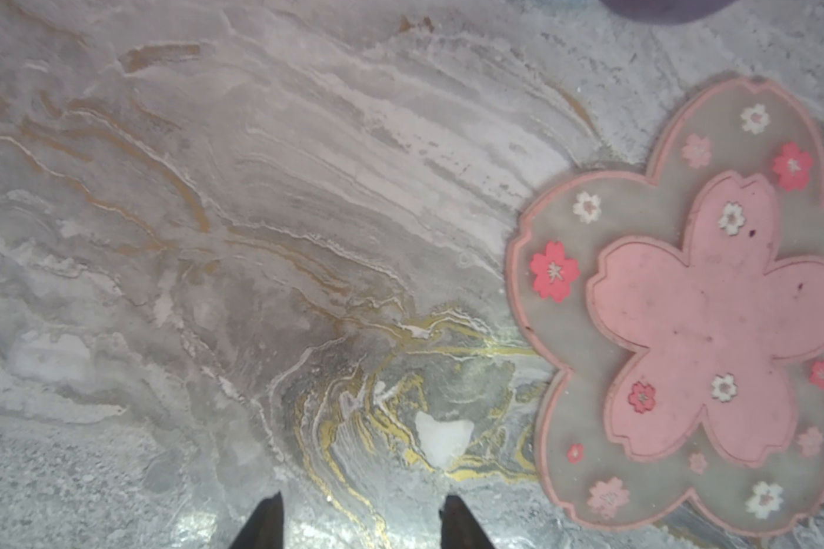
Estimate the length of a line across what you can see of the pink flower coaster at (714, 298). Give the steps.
True size ≈ 15.0 cm
Edges: (602, 171), (815, 509)
Size in pixels = √((815 - 602)² + (509 - 171)²) = 400 px
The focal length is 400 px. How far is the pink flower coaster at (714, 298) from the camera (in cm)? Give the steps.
Distance from the camera = focal length · true size / size in pixels = 400 · 15.0 / 400 = 15.0 cm
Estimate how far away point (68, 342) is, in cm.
12.5
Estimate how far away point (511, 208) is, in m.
0.133
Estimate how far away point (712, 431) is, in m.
0.145
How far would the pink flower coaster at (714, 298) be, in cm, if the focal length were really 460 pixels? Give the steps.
Distance from the camera = focal length · true size / size in pixels = 460 · 15.0 / 400 = 17.2 cm
